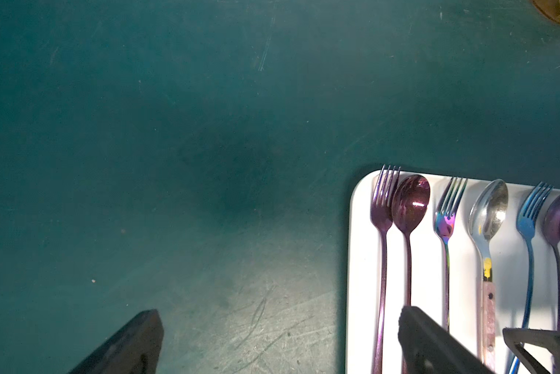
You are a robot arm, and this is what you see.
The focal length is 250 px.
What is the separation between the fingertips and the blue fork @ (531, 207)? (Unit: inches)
13.1
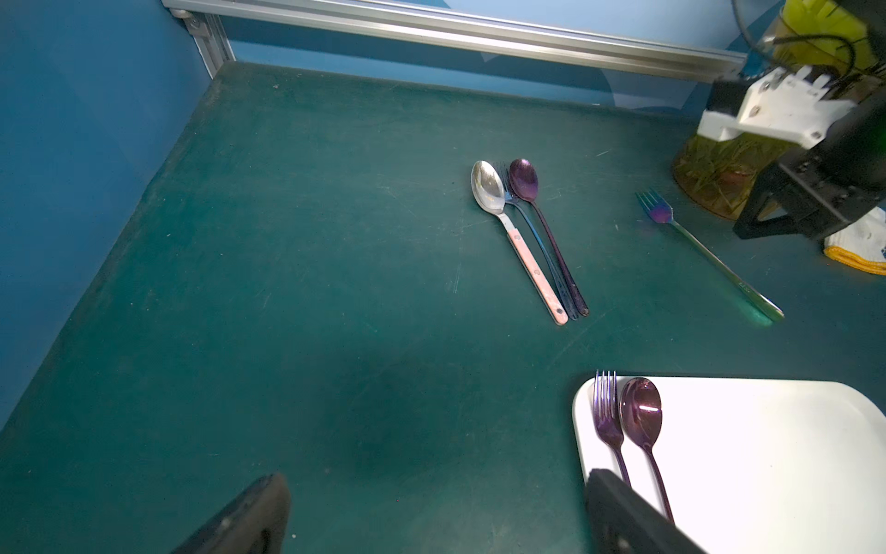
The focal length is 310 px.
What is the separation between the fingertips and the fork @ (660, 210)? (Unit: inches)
17.3
